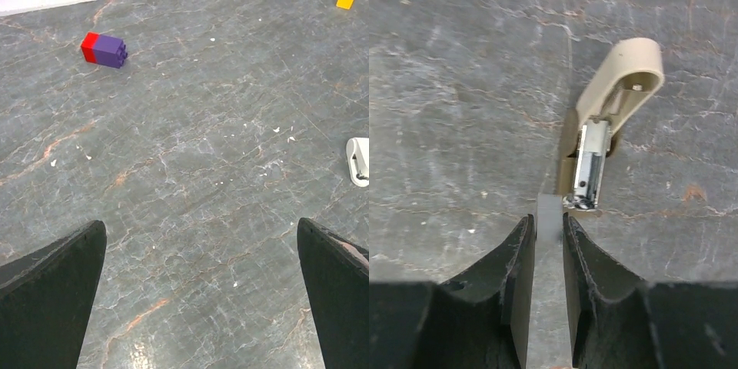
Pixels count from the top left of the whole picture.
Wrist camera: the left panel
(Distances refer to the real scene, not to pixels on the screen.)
What distance is there between the point at column 71, row 150 and the point at column 250, row 244? No need to be exact. Reply in plain English.
Just about 0.27 m.
In the actual world, the point at column 146, row 213 is how far from the point at column 147, row 162? No need to be exact. Reply in plain English.
Somewhere around 0.07 m.
Compare the depth of the point at column 21, row 248 and the point at column 250, row 83. Which is farther? Reply in plain English.
The point at column 250, row 83.
What depth does the camera see the point at column 250, row 244 at? No need to be exact. Reply in plain English.
Somewhere near 0.40 m.
How far is the point at column 71, row 150 from me, looking through this camera? No need to be exact. Reply in plain English.
I'd estimate 0.47 m.
Between the point at column 80, row 130 and the point at column 250, row 83, what's the distance? No need to be exact. Reply in plain English.
roughly 0.27 m
